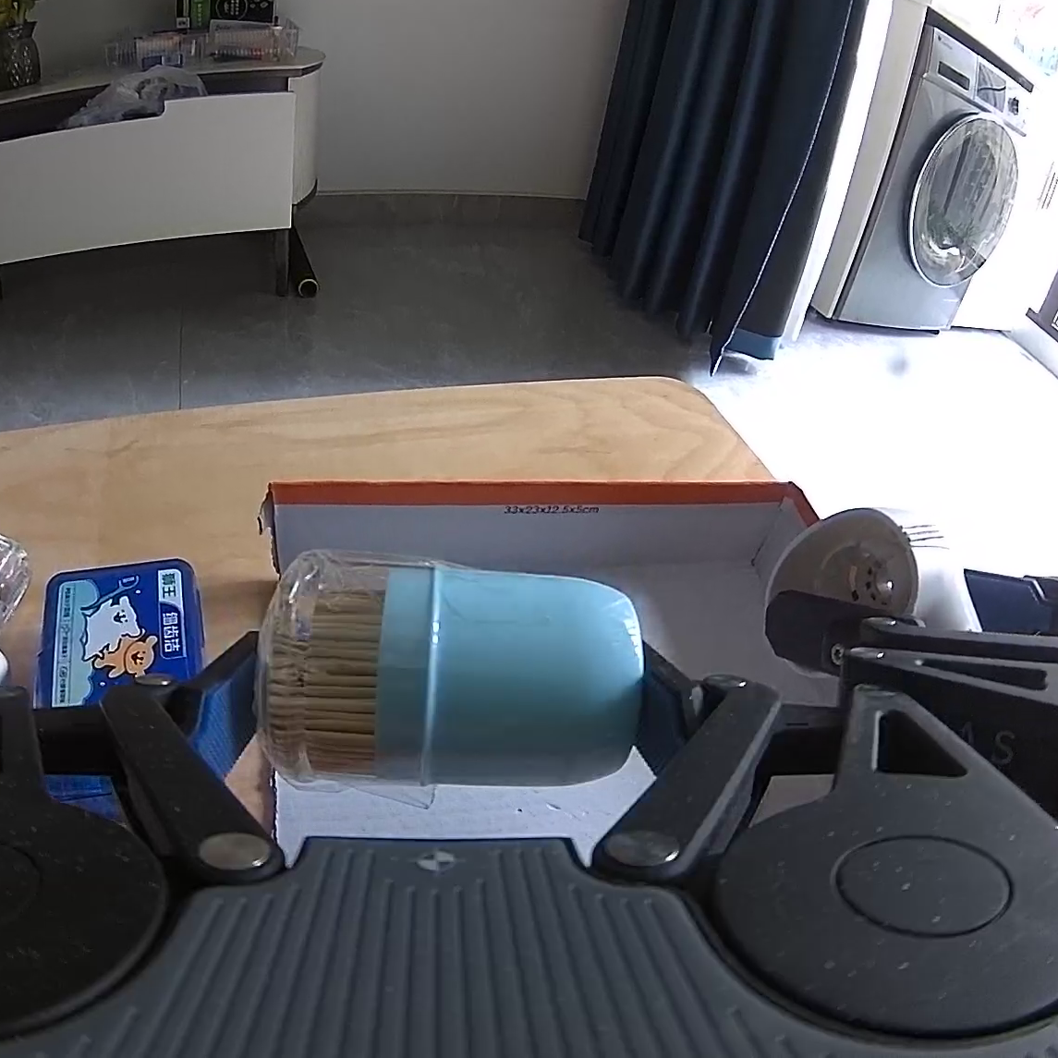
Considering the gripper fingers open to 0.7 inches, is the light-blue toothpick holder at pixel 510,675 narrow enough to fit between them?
no
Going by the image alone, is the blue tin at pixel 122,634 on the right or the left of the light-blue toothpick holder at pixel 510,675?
left
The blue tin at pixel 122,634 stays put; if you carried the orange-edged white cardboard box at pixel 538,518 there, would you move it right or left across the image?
left
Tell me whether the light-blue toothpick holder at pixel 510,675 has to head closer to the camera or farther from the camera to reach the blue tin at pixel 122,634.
farther
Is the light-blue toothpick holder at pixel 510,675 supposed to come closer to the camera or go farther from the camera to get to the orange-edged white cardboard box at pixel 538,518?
farther
